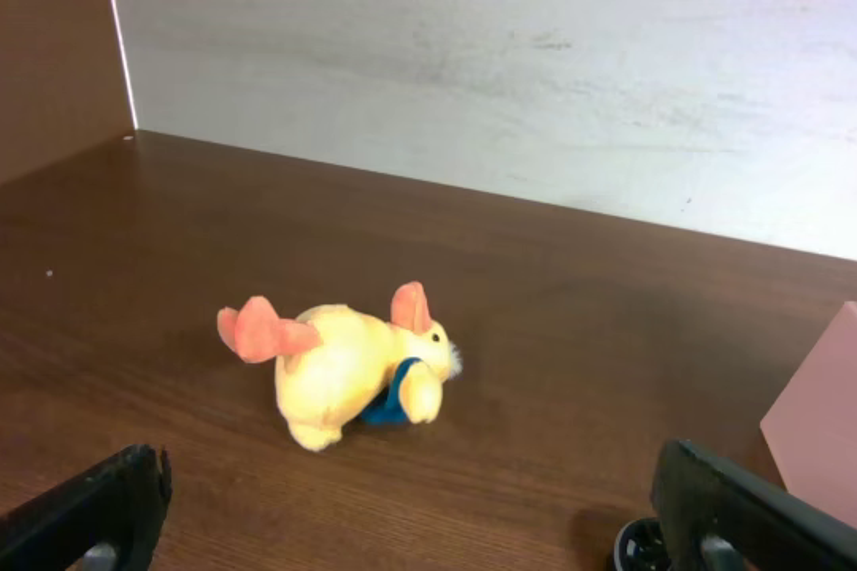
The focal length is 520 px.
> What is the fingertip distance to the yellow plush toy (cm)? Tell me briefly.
18.6 centimetres in a straight line.
